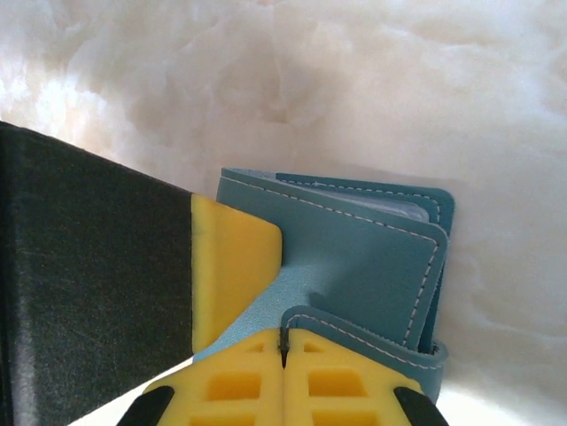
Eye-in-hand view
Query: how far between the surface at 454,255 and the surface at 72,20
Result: Going straight from the surface at 454,255 to the surface at 72,20 covers 21.6 cm.
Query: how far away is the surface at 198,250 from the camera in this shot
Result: The camera is separated from the surface at 198,250 by 7.6 cm.
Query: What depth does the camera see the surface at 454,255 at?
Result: The surface at 454,255 sits 9.8 cm from the camera.
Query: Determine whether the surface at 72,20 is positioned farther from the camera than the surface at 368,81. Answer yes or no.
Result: yes
